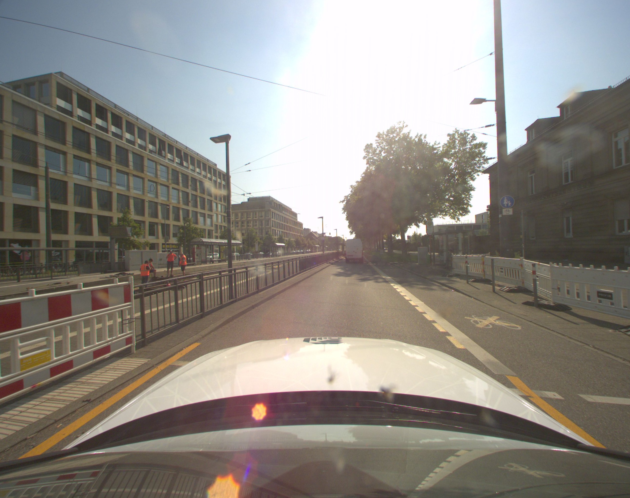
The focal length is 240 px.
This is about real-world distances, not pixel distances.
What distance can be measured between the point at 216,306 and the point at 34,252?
122 feet

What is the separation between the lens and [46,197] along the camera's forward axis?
2796cm

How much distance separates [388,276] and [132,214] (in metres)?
43.4

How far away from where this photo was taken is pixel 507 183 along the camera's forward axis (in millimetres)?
24193

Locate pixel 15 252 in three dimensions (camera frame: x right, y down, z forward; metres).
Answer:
(-32.92, 0.52, 25.50)

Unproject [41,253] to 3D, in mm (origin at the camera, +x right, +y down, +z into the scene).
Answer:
(-32160, 668, 27291)

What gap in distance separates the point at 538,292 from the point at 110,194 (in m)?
48.2

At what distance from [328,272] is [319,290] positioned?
675 cm

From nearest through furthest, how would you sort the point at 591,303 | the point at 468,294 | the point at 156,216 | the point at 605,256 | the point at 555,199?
the point at 591,303 → the point at 468,294 → the point at 605,256 → the point at 555,199 → the point at 156,216

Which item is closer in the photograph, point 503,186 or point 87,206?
point 503,186

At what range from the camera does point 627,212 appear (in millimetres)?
13351

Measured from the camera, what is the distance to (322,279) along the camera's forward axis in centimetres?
1186

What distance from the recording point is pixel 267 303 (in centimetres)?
663

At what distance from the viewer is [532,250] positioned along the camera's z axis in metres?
20.4

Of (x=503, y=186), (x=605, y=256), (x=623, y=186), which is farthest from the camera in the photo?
(x=503, y=186)

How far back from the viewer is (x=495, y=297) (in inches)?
281

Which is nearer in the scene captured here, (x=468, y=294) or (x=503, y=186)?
(x=468, y=294)

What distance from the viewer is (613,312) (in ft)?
15.5

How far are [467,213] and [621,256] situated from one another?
2278cm

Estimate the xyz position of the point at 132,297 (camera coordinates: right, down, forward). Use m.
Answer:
(-2.77, 0.72, 3.49)

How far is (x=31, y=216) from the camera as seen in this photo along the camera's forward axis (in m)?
26.7

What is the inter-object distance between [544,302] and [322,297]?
579cm

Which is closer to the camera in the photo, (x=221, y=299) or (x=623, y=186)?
(x=221, y=299)
